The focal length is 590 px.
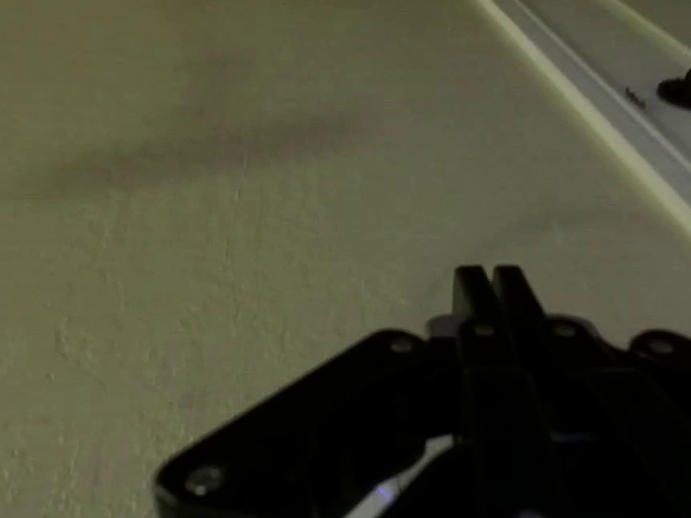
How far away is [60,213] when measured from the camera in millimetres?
420

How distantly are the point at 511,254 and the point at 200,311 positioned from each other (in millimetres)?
208

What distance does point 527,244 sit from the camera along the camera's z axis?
408 millimetres

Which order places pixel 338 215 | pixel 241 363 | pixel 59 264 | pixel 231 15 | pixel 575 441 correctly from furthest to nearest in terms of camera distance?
pixel 231 15 → pixel 338 215 → pixel 59 264 → pixel 241 363 → pixel 575 441

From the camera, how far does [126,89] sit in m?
0.56

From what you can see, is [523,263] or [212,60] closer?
[523,263]

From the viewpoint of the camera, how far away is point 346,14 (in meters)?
0.75

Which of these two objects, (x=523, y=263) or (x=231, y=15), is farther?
(x=231, y=15)

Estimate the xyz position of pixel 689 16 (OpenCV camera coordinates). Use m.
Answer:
(0.504, -0.356, 0.825)

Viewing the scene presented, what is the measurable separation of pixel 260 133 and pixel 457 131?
0.577 feet

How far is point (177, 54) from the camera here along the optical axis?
2.075 ft

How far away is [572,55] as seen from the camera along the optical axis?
2.147ft

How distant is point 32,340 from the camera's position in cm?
33.4

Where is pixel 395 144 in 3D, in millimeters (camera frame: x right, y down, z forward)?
(44, -100, 508)

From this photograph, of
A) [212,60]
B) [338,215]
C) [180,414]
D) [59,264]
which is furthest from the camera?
[212,60]

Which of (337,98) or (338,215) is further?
(337,98)

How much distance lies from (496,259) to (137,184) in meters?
0.27

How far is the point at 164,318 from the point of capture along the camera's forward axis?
34.8 cm

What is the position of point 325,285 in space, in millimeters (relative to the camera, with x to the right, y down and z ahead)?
(-12, 17, 371)

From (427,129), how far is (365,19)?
0.936ft

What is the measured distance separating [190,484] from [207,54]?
0.62 metres

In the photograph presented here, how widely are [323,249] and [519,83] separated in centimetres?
34.8

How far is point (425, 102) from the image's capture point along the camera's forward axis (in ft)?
1.88
